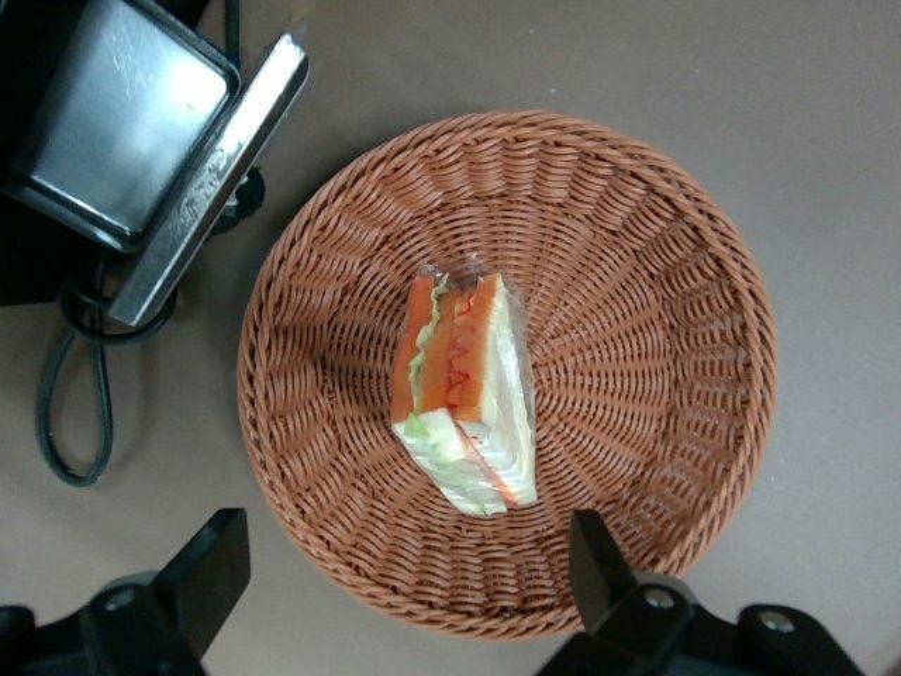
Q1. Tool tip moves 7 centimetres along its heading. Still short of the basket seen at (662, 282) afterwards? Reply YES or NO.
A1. YES.

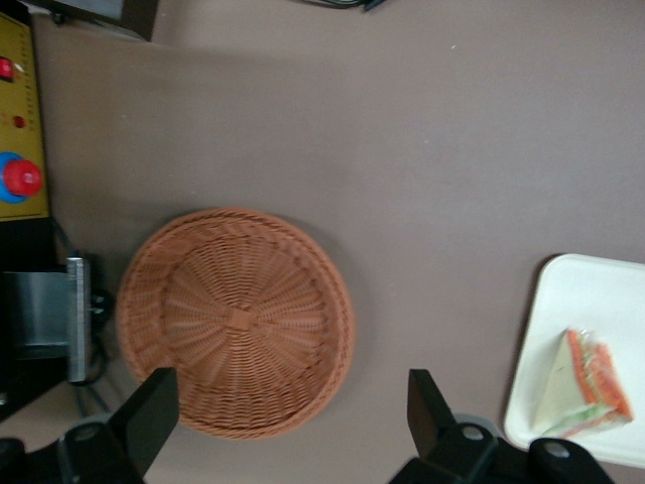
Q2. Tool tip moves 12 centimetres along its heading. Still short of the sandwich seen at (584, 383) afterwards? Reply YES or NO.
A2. YES.

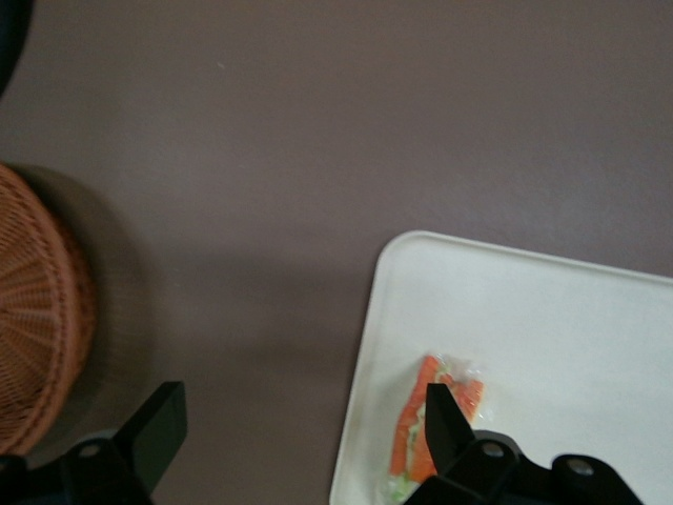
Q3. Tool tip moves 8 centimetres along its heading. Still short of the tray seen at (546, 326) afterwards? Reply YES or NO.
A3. YES.

